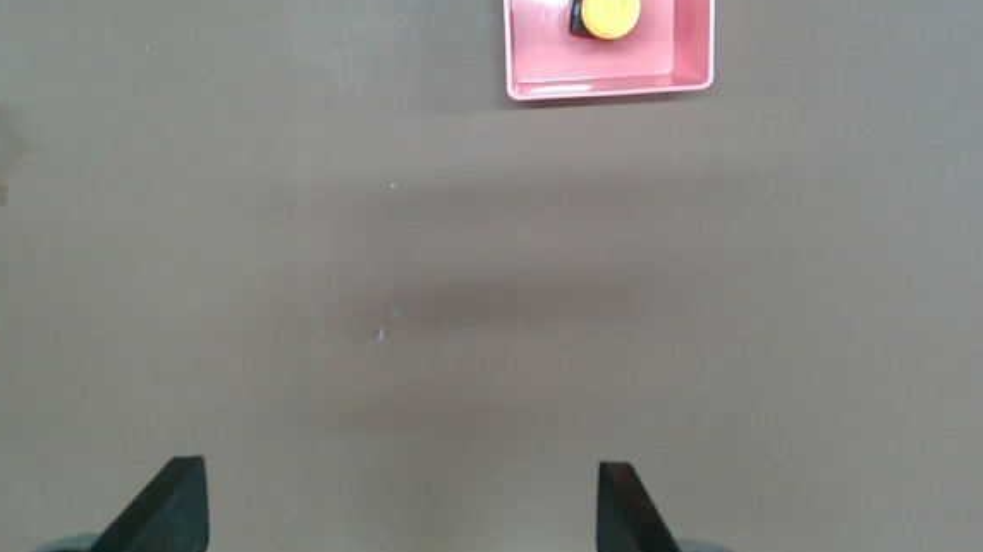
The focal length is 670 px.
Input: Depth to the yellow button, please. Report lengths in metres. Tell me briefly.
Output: Close to 0.442 metres.
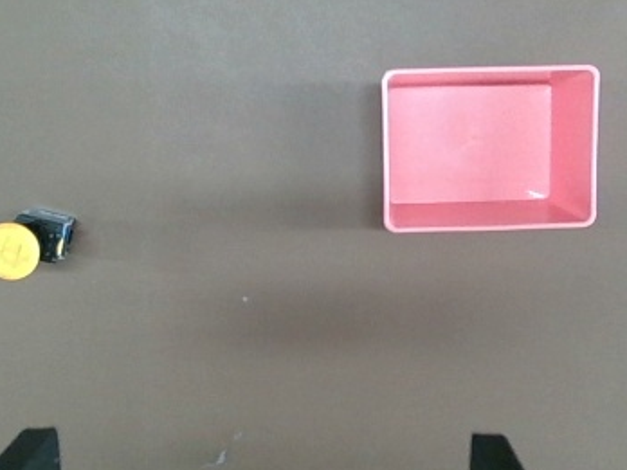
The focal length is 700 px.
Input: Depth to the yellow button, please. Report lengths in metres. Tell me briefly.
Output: Close to 0.460 metres.
